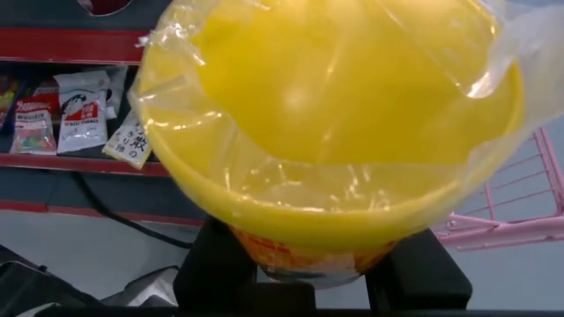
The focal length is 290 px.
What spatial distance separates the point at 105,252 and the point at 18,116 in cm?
60.8

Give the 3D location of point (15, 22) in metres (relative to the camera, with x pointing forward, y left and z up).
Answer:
(0.348, 0.317, 0.165)

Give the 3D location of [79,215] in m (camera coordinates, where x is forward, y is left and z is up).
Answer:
(1.202, 0.833, -0.230)

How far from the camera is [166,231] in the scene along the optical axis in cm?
115.8

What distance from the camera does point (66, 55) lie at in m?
0.364

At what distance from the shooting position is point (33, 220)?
3.977 feet

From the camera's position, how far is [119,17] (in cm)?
33.8

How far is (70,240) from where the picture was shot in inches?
46.14

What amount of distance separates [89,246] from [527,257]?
1673 millimetres

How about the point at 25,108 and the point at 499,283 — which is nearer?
the point at 25,108

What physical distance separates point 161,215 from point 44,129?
46.8 centimetres

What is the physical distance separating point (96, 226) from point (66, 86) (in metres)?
0.640

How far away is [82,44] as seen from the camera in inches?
13.90

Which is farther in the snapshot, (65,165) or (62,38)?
(65,165)

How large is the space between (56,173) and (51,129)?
1.776ft

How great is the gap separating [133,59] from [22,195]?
3.984 ft

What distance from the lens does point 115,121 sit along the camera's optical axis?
781 millimetres

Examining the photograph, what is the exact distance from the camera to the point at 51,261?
1.153 meters

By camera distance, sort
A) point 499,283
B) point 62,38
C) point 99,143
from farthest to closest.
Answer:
point 499,283
point 99,143
point 62,38

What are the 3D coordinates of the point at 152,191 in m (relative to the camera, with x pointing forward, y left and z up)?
(1.124, 0.498, -0.123)

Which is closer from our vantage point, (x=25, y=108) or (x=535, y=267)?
(x=25, y=108)

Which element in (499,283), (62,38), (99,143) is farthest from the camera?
(499,283)

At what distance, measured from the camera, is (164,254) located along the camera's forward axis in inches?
44.66
